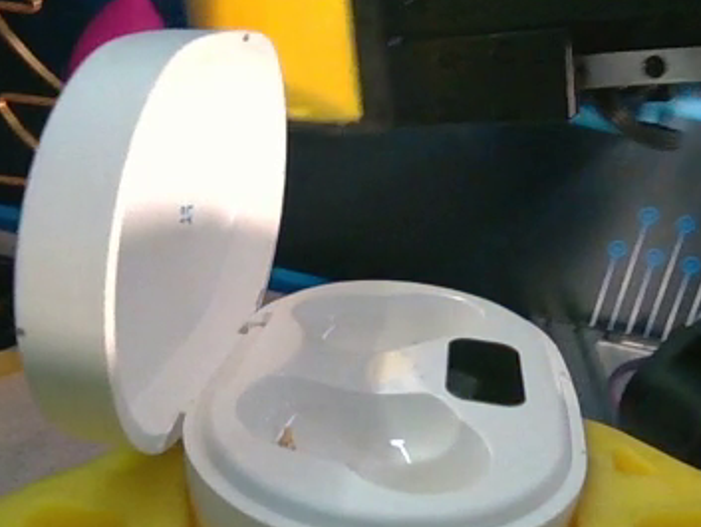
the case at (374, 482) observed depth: 6.8 centimetres
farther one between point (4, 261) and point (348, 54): point (4, 261)
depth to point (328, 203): 74.8 centimetres
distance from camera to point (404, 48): 20.7 centimetres
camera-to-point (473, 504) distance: 6.5 centimetres
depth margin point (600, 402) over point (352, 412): 57.0 centimetres
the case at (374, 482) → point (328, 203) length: 68.5 centimetres
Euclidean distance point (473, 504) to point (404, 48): 16.2 centimetres
